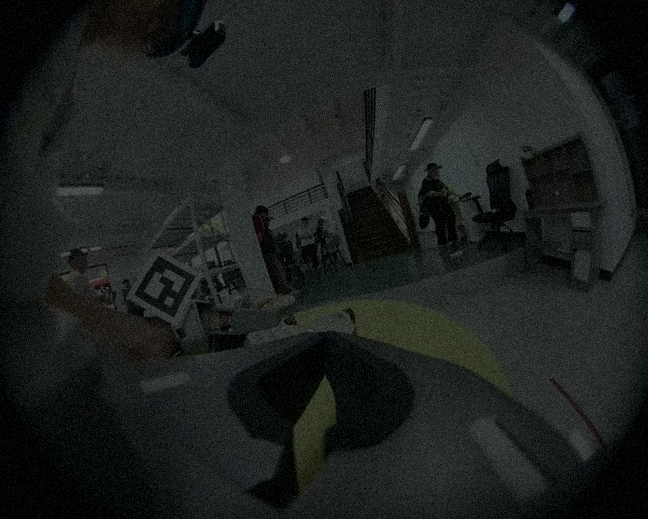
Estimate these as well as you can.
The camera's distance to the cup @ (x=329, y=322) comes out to 0.27 m.
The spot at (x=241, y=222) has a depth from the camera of 1.62 m.
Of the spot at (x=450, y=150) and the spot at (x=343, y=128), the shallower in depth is the spot at (x=450, y=150).
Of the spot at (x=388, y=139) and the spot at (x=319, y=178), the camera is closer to the spot at (x=388, y=139).
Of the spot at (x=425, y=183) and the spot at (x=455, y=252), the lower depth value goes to the spot at (x=455, y=252).
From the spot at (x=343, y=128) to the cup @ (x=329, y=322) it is 7.89 m.
